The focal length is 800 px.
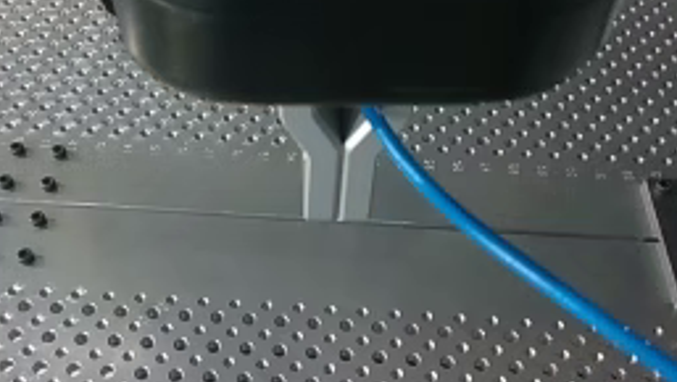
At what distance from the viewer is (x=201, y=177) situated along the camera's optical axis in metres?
0.559

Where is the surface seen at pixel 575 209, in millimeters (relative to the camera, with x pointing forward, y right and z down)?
(567, 162, 13)

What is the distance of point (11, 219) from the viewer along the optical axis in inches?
20.63

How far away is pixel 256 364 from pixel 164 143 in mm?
188

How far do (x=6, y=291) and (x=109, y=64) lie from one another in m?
0.212

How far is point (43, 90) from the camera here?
60.0 cm

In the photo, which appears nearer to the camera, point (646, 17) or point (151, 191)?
point (151, 191)

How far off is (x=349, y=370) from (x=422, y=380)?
0.043m

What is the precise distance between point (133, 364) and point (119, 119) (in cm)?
20.1

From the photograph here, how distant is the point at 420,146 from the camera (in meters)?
0.593

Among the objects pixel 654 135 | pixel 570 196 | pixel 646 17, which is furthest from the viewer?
pixel 646 17

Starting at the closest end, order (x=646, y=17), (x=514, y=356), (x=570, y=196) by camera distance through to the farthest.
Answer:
(x=514, y=356), (x=570, y=196), (x=646, y=17)

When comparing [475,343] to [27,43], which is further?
[27,43]

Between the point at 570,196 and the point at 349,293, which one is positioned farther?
the point at 570,196

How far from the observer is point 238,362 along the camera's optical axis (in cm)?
47.5

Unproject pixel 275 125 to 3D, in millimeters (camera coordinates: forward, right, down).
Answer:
(595, -47, -49)

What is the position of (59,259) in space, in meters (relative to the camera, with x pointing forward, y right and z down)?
(0.509, -0.181, 0.045)

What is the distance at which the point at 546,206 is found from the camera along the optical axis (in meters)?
0.567

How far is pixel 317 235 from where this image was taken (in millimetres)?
536

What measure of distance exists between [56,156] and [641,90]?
17.64 inches

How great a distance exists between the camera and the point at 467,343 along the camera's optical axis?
1.625 feet

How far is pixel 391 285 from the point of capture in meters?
0.517

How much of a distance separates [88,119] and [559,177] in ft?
1.135
